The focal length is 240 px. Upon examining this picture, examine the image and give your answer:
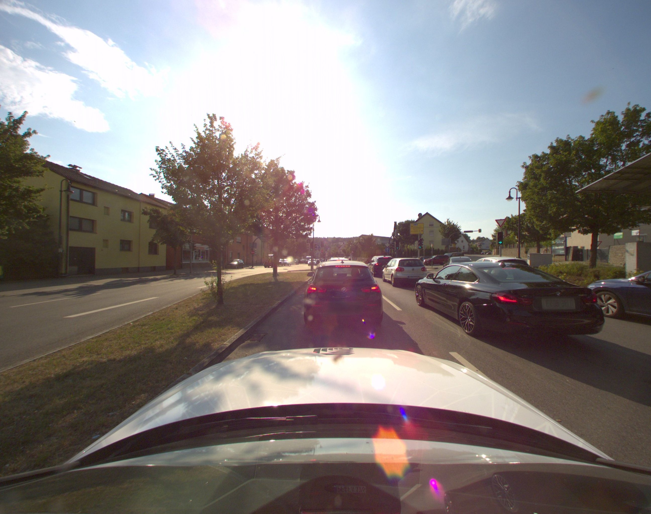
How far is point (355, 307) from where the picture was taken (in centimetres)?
486

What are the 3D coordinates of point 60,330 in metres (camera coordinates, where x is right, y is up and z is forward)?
(-5.76, -1.59, 5.21)

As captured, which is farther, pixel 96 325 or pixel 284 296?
pixel 284 296

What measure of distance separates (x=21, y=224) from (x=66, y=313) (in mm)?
9415

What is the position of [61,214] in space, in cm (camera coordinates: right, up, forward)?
(-1889, 285, 1714)

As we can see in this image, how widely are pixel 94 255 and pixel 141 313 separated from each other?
747 inches

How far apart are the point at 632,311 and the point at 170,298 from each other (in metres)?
13.5

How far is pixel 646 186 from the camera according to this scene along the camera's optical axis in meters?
9.89

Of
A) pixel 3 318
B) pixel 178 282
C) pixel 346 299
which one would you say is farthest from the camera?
pixel 178 282

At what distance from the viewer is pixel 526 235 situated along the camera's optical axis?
2373cm

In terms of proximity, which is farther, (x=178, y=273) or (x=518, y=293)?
(x=178, y=273)

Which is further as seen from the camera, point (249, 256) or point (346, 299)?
point (249, 256)

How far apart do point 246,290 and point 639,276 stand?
11.8 meters

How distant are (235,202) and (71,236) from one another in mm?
19909

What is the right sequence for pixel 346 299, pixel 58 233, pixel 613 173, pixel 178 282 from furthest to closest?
pixel 58 233
pixel 178 282
pixel 613 173
pixel 346 299

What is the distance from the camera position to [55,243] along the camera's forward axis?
679 inches

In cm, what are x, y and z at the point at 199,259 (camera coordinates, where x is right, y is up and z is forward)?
(-1914, -62, 3572)

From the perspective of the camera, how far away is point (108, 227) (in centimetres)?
2090

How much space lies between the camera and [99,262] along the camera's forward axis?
2014 cm

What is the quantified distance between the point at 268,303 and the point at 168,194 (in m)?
3.91

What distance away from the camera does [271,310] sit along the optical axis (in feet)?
22.0

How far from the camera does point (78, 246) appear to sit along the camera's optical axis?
18355 millimetres

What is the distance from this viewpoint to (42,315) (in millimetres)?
6795
